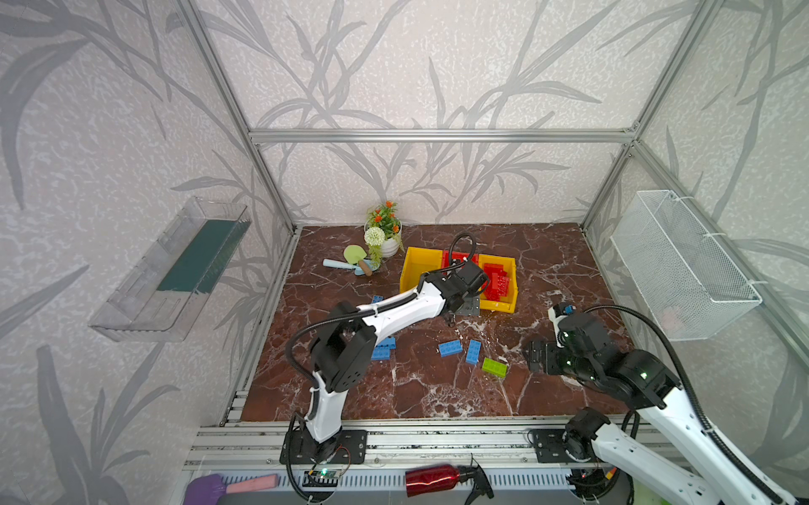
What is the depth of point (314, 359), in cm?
52.2
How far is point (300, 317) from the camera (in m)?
0.978
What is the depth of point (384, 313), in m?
0.529
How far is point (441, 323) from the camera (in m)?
0.967
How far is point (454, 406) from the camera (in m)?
0.812
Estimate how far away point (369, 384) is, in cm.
84.7
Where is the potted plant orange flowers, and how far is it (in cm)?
(383, 232), 101.1 cm
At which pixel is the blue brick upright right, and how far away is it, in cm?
(472, 357), 88.1 cm
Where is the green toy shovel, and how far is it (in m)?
(353, 254), 1.136 m
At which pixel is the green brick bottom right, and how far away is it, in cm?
(491, 365), 86.6 cm
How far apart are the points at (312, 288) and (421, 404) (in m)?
0.523
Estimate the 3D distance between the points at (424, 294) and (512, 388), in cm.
44.2
